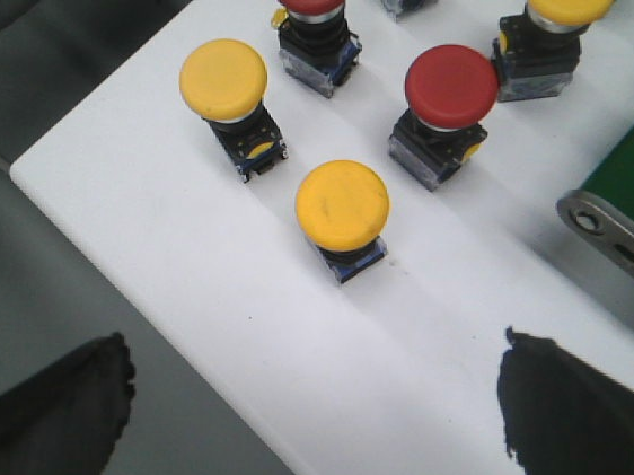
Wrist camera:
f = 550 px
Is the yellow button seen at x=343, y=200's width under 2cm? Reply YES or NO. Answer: NO
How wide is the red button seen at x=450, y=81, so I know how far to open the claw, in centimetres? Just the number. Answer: 4
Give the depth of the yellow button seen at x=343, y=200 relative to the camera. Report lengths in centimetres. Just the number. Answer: 22
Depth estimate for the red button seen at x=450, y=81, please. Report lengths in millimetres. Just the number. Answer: 229
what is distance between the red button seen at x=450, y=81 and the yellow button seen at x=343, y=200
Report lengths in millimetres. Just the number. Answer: 67
